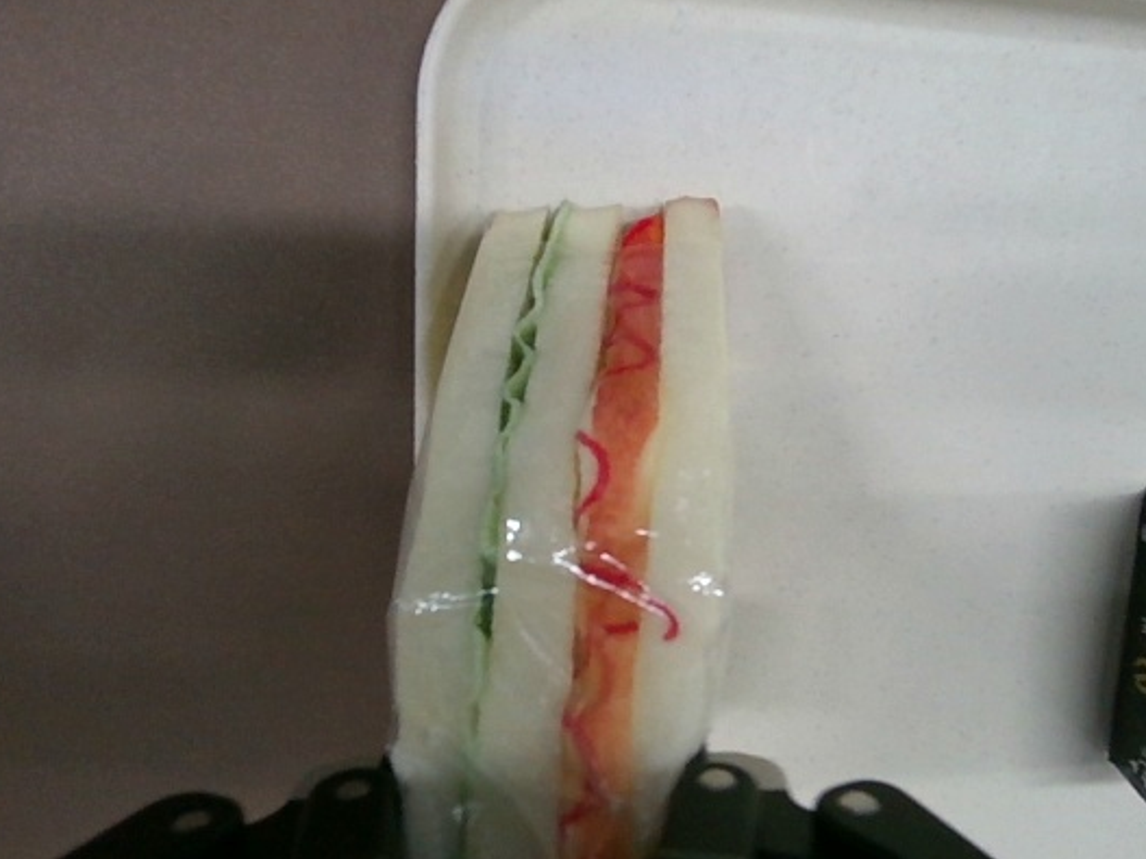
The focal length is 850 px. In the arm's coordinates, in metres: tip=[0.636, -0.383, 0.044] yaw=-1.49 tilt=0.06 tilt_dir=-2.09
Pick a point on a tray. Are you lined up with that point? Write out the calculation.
Tray: at (1016, 227)
Spot straight below the gripper: (610, 705)
Error right in the picture ≈ 0.090 m
Error up in the picture ≈ 0.091 m
Picture right, in the arm's axes = (cos(yaw), sin(yaw)) = (cos(-1.49), sin(-1.49)) = (0.081, -0.997)
Picture up, in the arm's axes = (-sin(yaw), cos(yaw)) = (0.997, 0.081)
Move = error right * picture right + error up * picture up = 0.090 * (0.081, -0.997) + 0.091 * (0.997, 0.081) = (0.098, -0.082) m
New position = tip + move = (0.636, -0.383) + (0.098, -0.082) = (0.734, -0.465) m
Distance to move = sqrt(0.098^2 + (-0.082)^2) = 0.128 m
Lined up (within 0.02 m)? 0.128 >= 0.02, so no
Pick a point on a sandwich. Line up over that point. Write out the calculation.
Sandwich: at (570, 555)
Spot straight below the gripper: (610, 705)
Error right in the picture ≈ -0.005 m
Error up in the picture ≈ 0.043 m
Picture right, in the arm's axes = (cos(yaw), sin(yaw)) = (cos(-1.49), sin(-1.49)) = (0.081, -0.997)
Picture up, in the arm's axes = (-sin(yaw), cos(yaw)) = (0.997, 0.081)
Move = error right * picture right + error up * picture up = -0.005 * (0.081, -0.997) + 0.043 * (0.997, 0.081) = (0.042, 0.008) m
New position = tip + move = (0.636, -0.383) + (0.042, 0.008) = (0.678, -0.375) m
Distance to move = sqrt(0.042^2 + 0.008^2) = 0.043 m
Lined up already (within 0.02 m)? 0.043 >= 0.02, so no
